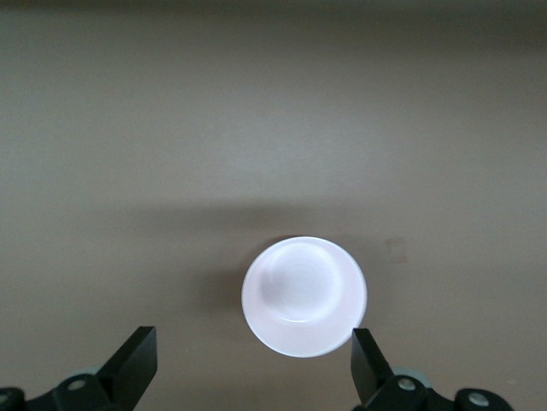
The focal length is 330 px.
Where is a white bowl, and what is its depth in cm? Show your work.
Position in the image: (304, 287)
Endpoints: (242, 296), (366, 296)
Span in pixels = 366 - 242 = 124 px
Physical span: about 12.7 cm
Distance = focal length * physical span / span in pixels = 330 * 12.7 / 124 = 33.8 cm
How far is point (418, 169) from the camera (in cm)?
35.0
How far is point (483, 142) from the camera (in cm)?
34.8
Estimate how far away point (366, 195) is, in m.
0.354
